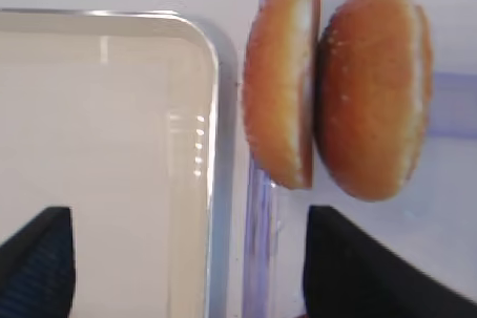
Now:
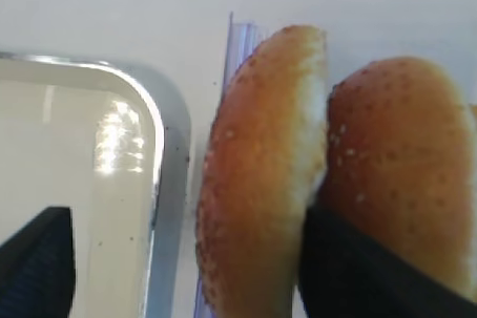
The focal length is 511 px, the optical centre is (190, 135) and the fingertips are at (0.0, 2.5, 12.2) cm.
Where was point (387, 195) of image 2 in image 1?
[360, 63]
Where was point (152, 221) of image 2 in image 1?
[213, 129]
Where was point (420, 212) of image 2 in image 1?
[379, 69]
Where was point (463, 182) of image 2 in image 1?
[405, 47]
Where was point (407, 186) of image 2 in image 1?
[371, 55]
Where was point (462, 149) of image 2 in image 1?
[405, 29]
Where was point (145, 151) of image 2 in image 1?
[206, 80]
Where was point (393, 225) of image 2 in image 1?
[364, 80]
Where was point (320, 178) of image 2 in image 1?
[308, 60]
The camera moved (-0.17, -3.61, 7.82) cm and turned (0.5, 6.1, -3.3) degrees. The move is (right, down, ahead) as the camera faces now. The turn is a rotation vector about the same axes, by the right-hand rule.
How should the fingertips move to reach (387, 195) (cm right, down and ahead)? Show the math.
In image 1: (360, 63)
Lens distortion: small
Without the rotation = (360, 63) rotated by (-0.5, -6.1, 3.3) degrees = (305, 78)
Shift in y = 78 − 195 = -117 px
Pixels from centre = 78 − 135 = -57 px
Depth = (focal length × move down − pixels from centre × move ahead) / shift = (511 × (-3.61) − (-57) × 7.82) / (-117) = (-1844.71 − (-445.74)) / (-117) = -1398.97 / (-117) = 12.0 cm
Right of the camera = (x − centre x) × depth / focal length = (387 − 190) × 12.0 / 511 = 4.6 cm
Down from the camera = (y − centre y) × depth / focal length = (195 − 135) × 12.0 / 511 = 1.4 cm
Offset = (right, down, depth) − fingertips = (4.6, 1.4, 12.0) − (0.0, 2.5, 12.2) = (4.6, -1.1, -0.2) cm
Would the fingertips close on that exact spot? maybe
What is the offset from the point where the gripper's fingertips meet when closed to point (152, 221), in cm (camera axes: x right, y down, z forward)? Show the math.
In image 1: (213, 129)
Lens distortion: small
Without the rotation = (213, 129) rotated by (-0.5, -6.1, 3.3) degrees = (159, 133)
Shift in y = 133 − 221 = -88 px
Pixels from centre = 133 − 135 = -2 px
Depth = (focal length × move down − pixels from centre × move ahead) / shift = (511 × (-3.61) − (-2) × 7.82) / (-88) = (-1844.71 − (-15.64)) / (-88) = -1829.07 / (-88) = 20.8 cm
Right of the camera = (x − centre x) × depth / focal length = (152 − 190) × 20.8 / 511 = -1.5 cm
Down from the camera = (y − centre y) × depth / focal length = (221 − 135) × 20.8 / 511 = 3.5 cm
Offset = (right, down, depth) − fingertips = (-1.5, 3.5, 20.8) − (0.0, 2.5, 12.2) = (-1.5, 1.0, 8.6) cm
Would the fingertips close on that exact spot? no
